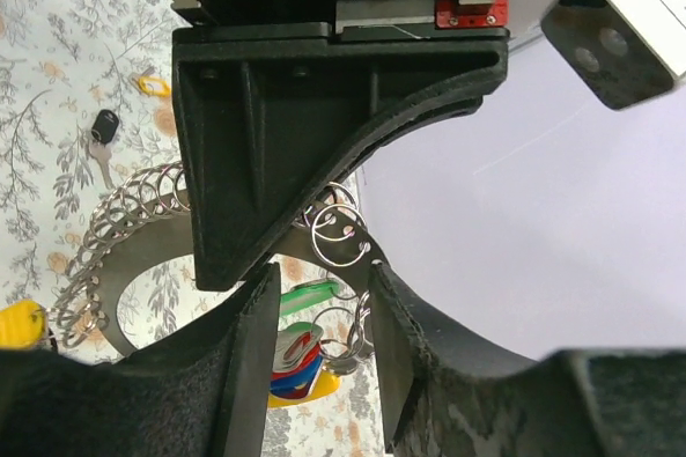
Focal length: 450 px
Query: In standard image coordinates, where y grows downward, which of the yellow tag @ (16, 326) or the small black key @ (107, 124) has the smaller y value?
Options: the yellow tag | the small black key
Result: the small black key
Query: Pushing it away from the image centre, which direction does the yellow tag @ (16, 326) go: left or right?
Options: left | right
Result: left
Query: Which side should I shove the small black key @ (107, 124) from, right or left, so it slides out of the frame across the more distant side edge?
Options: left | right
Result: left
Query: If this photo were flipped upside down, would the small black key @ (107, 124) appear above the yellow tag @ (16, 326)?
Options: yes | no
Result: no
